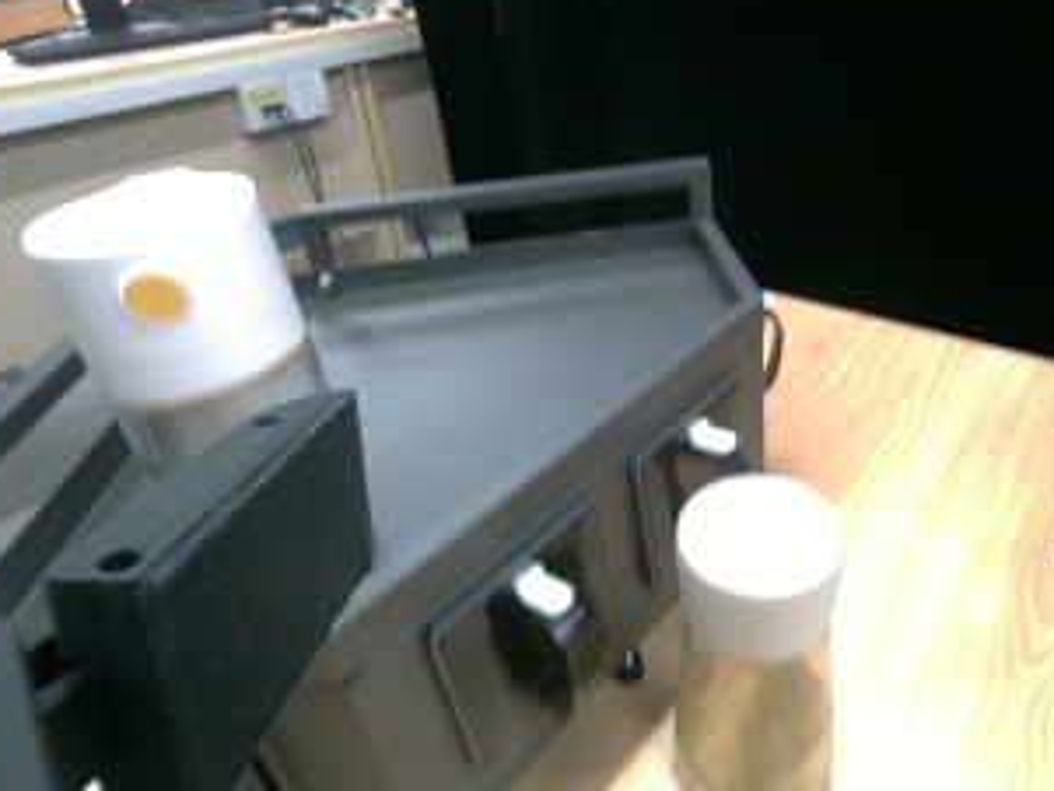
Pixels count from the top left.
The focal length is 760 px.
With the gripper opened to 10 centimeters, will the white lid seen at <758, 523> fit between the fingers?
Yes

